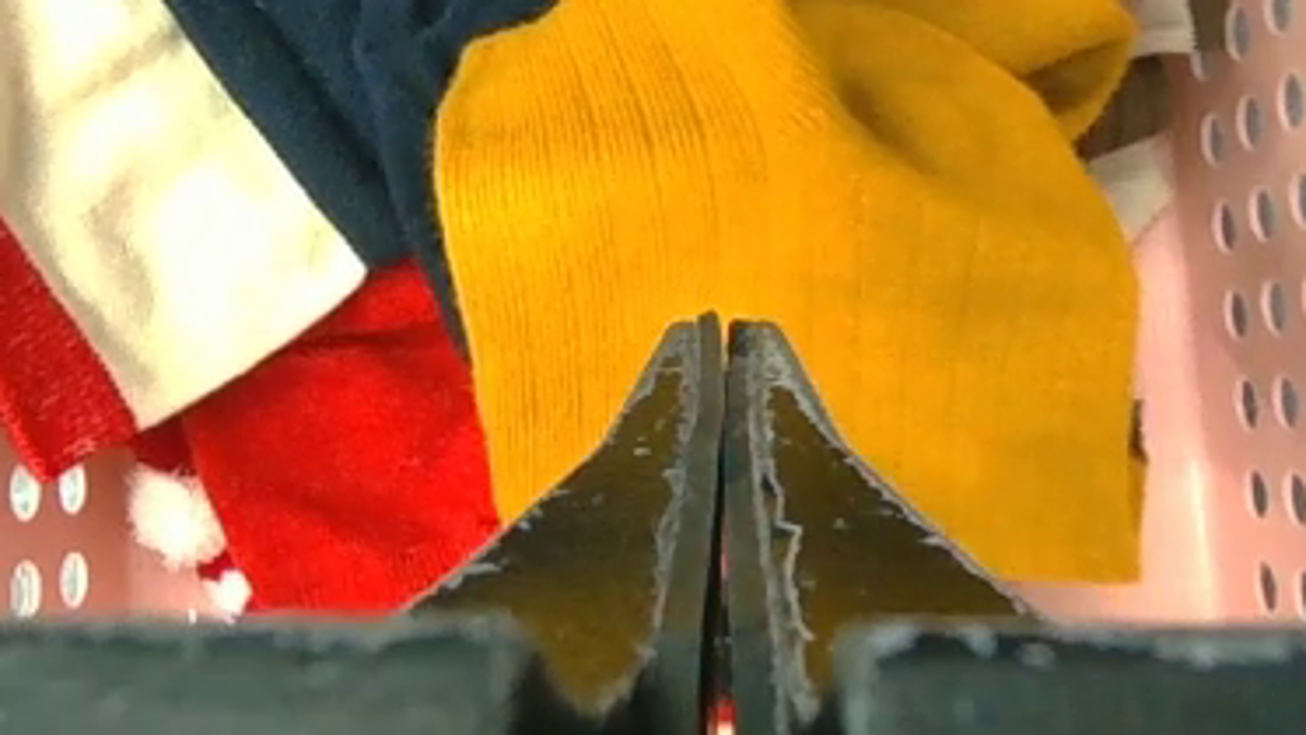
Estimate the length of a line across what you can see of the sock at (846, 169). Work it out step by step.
Physical size ~ 7.8 cm
Endpoints: (435, 169), (1080, 169)
Size in the image = 1080 - 435 = 645 px
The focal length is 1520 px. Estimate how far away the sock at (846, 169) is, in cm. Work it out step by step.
Distance from the camera = focal length * physical size / size in the image = 1520 * 7.8 / 645 = 18.4 cm
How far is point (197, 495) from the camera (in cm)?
23.7
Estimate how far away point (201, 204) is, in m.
0.23
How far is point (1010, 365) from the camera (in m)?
0.18
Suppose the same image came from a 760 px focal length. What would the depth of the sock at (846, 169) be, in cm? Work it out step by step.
Distance from the camera = focal length * physical size / size in the image = 760 * 7.8 / 645 = 9.2 cm
